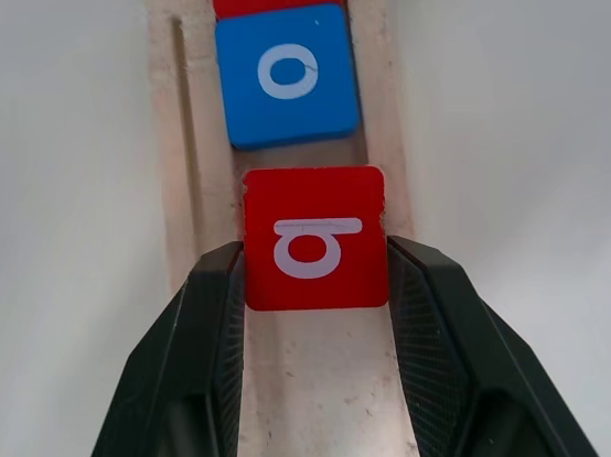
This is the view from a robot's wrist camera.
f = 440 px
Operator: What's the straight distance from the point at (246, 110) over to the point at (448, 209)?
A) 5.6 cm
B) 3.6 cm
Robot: A
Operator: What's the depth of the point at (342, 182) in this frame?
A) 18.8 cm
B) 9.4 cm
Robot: B
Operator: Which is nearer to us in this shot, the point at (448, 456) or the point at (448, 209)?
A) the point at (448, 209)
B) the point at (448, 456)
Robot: B
